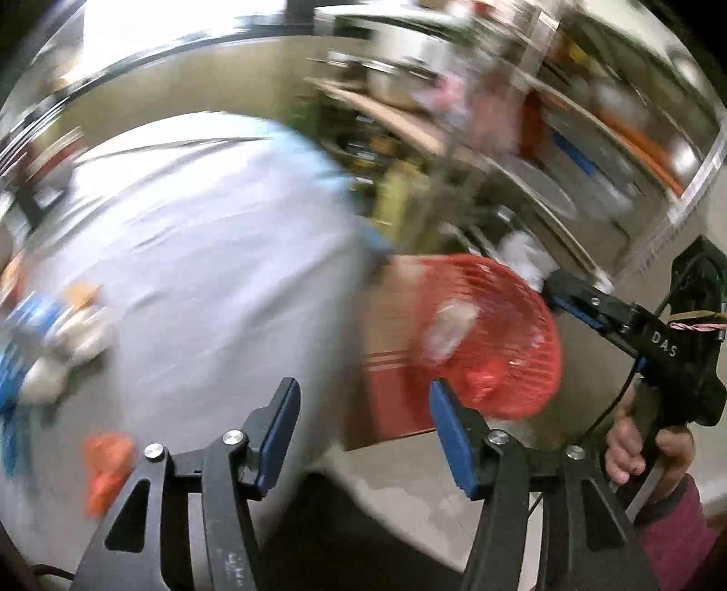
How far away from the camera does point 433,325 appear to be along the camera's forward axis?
42.7 centimetres

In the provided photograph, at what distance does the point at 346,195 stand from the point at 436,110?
41.4cm

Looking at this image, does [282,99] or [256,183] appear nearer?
[256,183]

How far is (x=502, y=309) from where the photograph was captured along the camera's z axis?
1.365 ft

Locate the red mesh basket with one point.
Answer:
(536, 318)

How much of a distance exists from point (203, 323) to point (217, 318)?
14 mm

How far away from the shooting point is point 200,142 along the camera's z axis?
1.184ft

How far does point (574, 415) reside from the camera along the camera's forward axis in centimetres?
79.9

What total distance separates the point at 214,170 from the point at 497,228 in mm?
603

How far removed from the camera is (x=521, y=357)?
0.393m

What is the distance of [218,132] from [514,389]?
663 millimetres

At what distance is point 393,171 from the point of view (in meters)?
0.683

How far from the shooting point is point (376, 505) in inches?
25.44

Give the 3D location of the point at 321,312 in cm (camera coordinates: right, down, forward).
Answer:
(-3.5, 0.1, 23.0)

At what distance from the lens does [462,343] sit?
45.2cm

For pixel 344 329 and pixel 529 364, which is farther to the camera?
pixel 529 364

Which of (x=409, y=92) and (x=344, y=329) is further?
(x=409, y=92)

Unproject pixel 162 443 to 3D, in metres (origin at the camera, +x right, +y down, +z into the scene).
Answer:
(-0.153, 0.101, 0.154)
